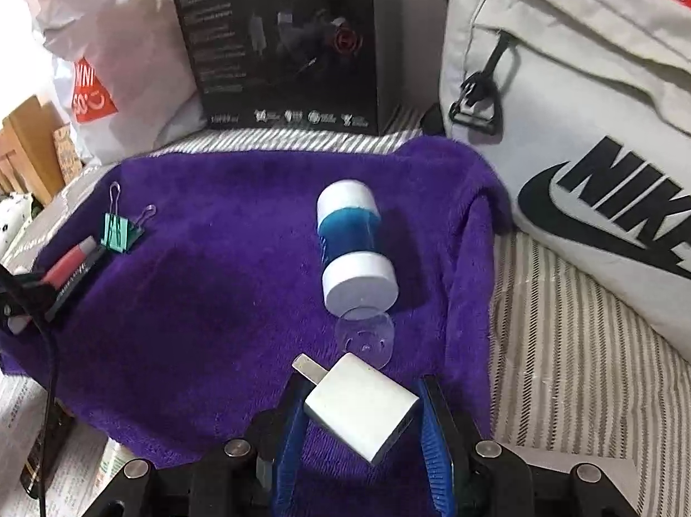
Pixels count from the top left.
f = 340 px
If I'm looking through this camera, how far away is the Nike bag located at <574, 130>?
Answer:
13.9 centimetres
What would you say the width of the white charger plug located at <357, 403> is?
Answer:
2.4 centimetres
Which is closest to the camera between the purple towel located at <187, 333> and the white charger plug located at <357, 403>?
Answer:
The white charger plug
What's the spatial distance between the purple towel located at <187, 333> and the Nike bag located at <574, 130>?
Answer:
24.1 centimetres
